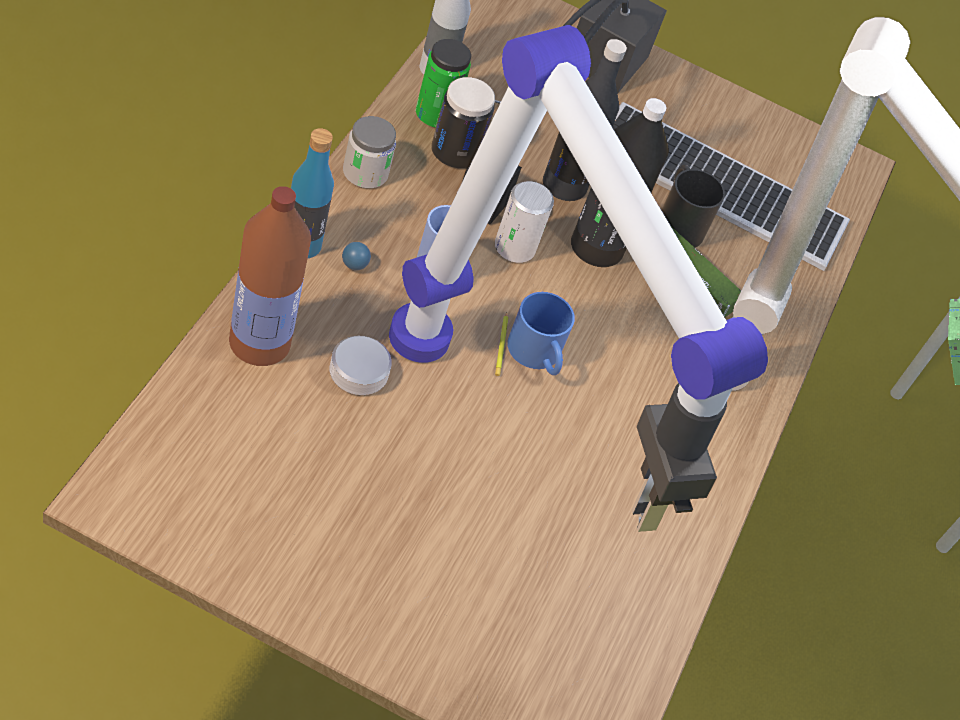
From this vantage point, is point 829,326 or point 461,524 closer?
point 461,524

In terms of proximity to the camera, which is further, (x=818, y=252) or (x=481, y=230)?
(x=818, y=252)

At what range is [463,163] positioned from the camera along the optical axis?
8.082 feet

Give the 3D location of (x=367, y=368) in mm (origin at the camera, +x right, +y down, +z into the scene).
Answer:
(-158, 12, 2160)

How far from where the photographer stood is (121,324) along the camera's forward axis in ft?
9.953

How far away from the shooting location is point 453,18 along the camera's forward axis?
2.480 metres

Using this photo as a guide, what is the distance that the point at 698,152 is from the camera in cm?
259.6

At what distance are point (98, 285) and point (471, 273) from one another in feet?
3.974

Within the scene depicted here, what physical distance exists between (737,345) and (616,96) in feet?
2.758

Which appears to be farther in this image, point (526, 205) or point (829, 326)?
point (829, 326)

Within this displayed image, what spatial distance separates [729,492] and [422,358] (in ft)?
1.581

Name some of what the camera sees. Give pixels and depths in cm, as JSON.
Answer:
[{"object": "mug", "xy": [541, 331], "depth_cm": 230.8}]

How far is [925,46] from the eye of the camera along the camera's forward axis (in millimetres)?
4120

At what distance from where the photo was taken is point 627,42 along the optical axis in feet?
8.463

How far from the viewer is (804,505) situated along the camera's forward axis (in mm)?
3127

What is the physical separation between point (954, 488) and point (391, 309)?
59.93 inches

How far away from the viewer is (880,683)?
2.915 meters

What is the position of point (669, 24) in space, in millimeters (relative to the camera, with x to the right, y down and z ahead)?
(487, -861, 3946)
